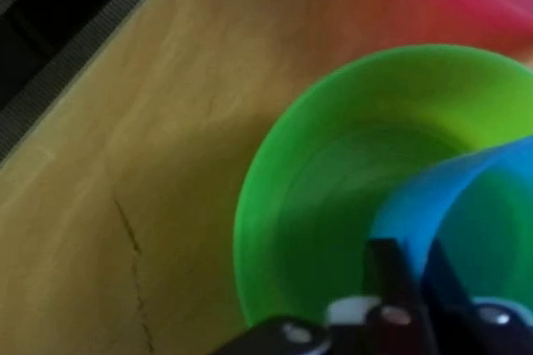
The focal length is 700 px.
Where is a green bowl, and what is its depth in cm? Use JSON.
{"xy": [426, 103], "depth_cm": 23.3}
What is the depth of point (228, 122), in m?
0.242
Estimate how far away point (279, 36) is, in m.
0.243
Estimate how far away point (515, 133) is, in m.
0.230
